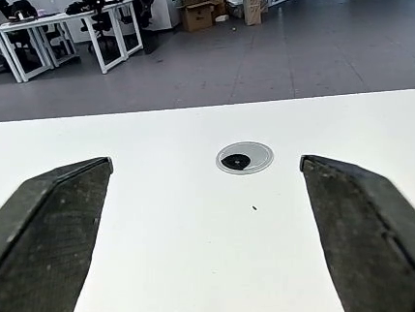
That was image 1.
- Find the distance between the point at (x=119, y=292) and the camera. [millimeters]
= 198
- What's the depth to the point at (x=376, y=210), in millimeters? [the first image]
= 61
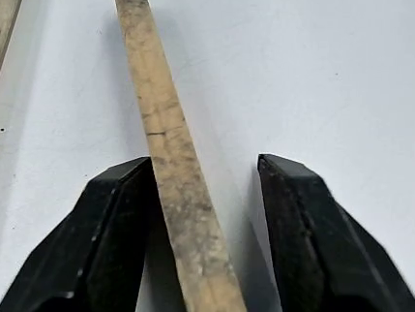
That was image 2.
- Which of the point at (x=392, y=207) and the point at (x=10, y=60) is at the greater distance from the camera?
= point at (x=10, y=60)
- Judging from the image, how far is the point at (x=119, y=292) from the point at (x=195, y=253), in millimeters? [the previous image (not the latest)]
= 56
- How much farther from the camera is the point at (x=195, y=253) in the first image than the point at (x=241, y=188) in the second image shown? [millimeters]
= 110
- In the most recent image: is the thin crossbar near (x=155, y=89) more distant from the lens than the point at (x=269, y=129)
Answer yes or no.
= no
